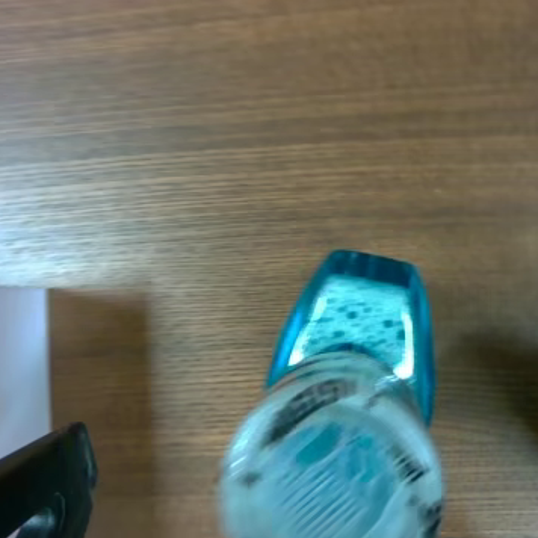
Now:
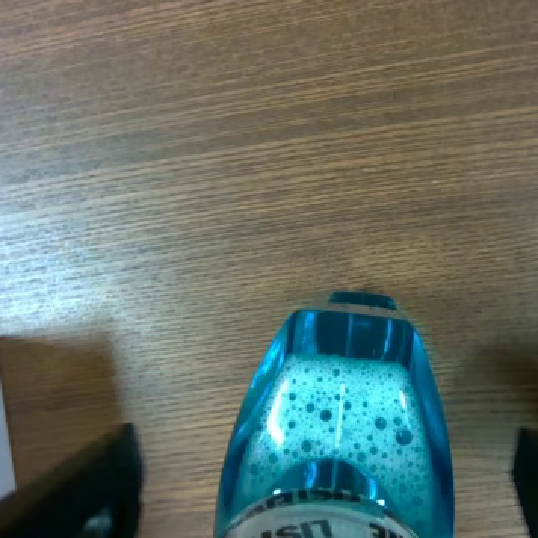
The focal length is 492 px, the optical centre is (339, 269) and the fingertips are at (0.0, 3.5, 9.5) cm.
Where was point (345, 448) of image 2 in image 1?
[363, 337]
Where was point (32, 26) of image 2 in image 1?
[109, 29]
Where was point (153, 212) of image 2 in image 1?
[195, 194]
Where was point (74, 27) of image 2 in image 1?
[145, 33]
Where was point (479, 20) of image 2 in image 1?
[486, 61]
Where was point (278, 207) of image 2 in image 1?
[303, 200]
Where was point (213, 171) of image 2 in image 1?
[251, 164]
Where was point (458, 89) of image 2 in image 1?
[463, 116]
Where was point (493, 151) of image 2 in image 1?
[488, 171]
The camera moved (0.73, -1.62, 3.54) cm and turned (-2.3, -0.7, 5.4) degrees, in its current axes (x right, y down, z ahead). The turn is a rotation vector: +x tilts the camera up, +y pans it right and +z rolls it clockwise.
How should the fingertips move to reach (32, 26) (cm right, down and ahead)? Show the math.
Same point in image 1: (109, 29)
Lens distortion: small
Without the rotation = (109, 29) rotated by (2.3, 0.7, -5.4) degrees = (89, 29)
Shift in x = 89 - 32 = 57 px
Pixels from centre = 89 - 339 = -250 px
Depth = (focal length * move right - pixels from centre * move ahead) / shift = (492 * 0.73 - (-250) * 3.54) / 57 = (359.16 - (-885)) / 57 = 1244.16 / 57 = 21.8 cm
Right of the camera ~ -13.8 cm
Down from the camera ~ -10.9 cm
From the fingertips = (right, down, depth) - fingertips = (-13.8, -10.9, 21.8) - (0.0, 3.5, 9.5) = (-13.8, -14.4, 12.3) cm
If I closed now, would that point be between the fingertips? no
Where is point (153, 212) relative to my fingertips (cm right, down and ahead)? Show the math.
Same point in image 1: (195, 194)
Lens distortion: small
Without the rotation = (195, 194) rotated by (2.3, 0.7, -5.4) degrees = (193, 188)
Shift in x = 193 - 153 = 40 px
Pixels from centre = 193 - 339 = -146 px
Depth = (focal length * move right - pixels from centre * move ahead) / shift = (492 * 0.73 - (-146) * 3.54) / 40 = (359.16 - (-516.84)) / 40 = 876 / 40 = 21.9 cm
Right of the camera = (x - centre x) * depth / focal length = (153 - 339) * 21.9 / 492 = -8.3 cm
Down from the camera = (y - centre y) * depth / focal length = (212 - 269) * 21.9 / 492 = -2.5 cm
From the fingertips = (right, down, depth) - fingertips = (-8.3, -2.5, 21.9) - (0.0, 3.5, 9.5) = (-8.3, -6.0, 12.4) cm
If I closed now, would that point be between the fingertips? no
